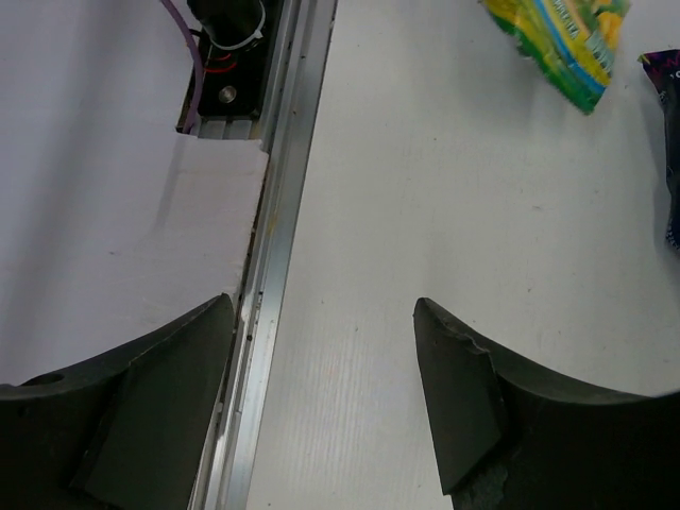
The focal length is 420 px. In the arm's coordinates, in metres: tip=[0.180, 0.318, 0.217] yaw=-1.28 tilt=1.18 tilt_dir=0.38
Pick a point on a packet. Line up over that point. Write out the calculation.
Packet: at (570, 36)
Where the gripper would land: (384, 348)
Gap right in the picture ≈ 0.134 m
Gap up in the picture ≈ 0.187 m
Picture right, in the arm's axes = (cos(yaw), sin(yaw)) = (cos(-1.28), sin(-1.28)) = (0.287, -0.958)
Picture up, in the arm's axes = (-sin(yaw), cos(yaw)) = (0.958, 0.287)
Move = gap right × picture right + gap up × picture up = 0.134 × (0.287, -0.958) + 0.187 × (0.958, 0.287) = (0.218, -0.075) m
New position = tip + move = (0.180, 0.318) + (0.218, -0.075) = (0.398, 0.243) m
Length of the move = √(0.218² + (-0.075)²) = 0.231 m
Lined up before moving (within 0.02 m)? 0.231 ≥ 0.02, so no
